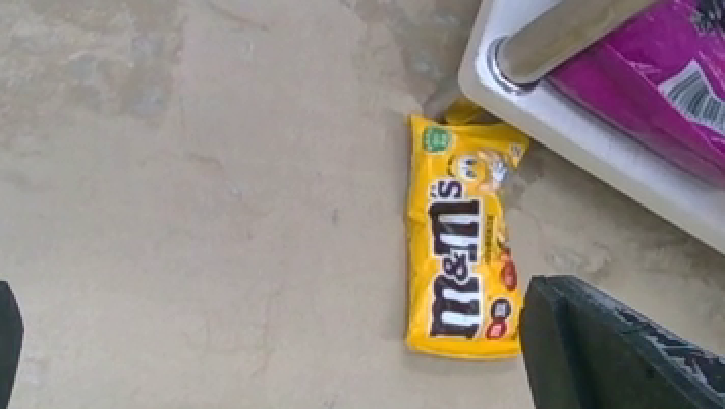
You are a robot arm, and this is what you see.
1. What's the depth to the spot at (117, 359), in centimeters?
From where the picture was taken, the spot at (117, 359) is about 36.5 cm away.
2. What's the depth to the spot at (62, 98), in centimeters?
From where the picture was taken, the spot at (62, 98) is about 38.3 cm away.
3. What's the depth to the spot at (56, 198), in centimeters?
From where the picture was taken, the spot at (56, 198) is about 37.0 cm away.
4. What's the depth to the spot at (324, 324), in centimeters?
From where the picture was taken, the spot at (324, 324) is about 41.3 cm away.
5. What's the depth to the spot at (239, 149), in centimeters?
From where the picture was taken, the spot at (239, 149) is about 41.7 cm away.
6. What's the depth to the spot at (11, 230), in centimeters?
From where the picture was taken, the spot at (11, 230) is about 35.9 cm away.
